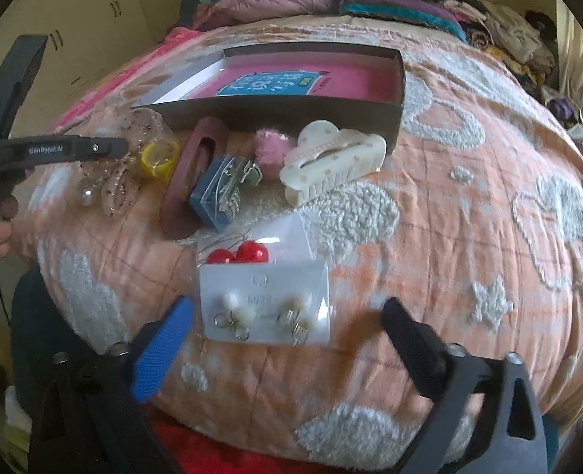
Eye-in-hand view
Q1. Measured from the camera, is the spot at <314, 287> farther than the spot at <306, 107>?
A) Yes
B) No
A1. B

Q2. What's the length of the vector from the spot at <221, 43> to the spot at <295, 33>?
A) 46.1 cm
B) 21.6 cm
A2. B

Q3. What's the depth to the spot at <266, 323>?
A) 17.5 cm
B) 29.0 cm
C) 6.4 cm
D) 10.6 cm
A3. D

